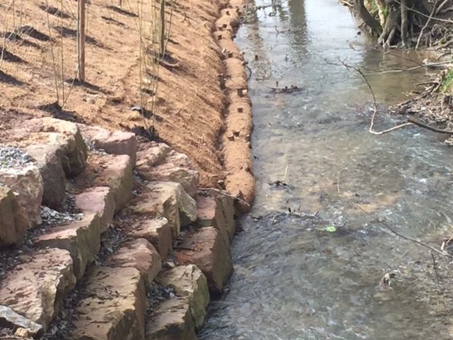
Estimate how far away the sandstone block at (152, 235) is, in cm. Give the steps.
Endpoints: (163, 217), (163, 260)
Actual size: about 28.8 cm
Size in pixels = 260 - 217 = 43 px
Focal length: about 840 px
Distance = focal length * actual size / size in pixels = 840 * 28.8 / 43 = 562.6 cm
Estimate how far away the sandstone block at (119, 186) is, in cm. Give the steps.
Endpoints: (110, 156), (128, 200)
Actual size: about 33.7 cm
Size in pixels = sqrt((128 - 110)^2 + (200 - 156)^2) = 48 px
Distance = focal length * actual size / size in pixels = 840 * 33.7 / 48 = 589.8 cm
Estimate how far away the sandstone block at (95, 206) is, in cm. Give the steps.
Endpoints: (102, 186), (102, 233)
Actual size: about 30.1 cm
Size in pixels = 233 - 186 = 47 px
Distance = focal length * actual size / size in pixels = 840 * 30.1 / 47 = 538.0 cm
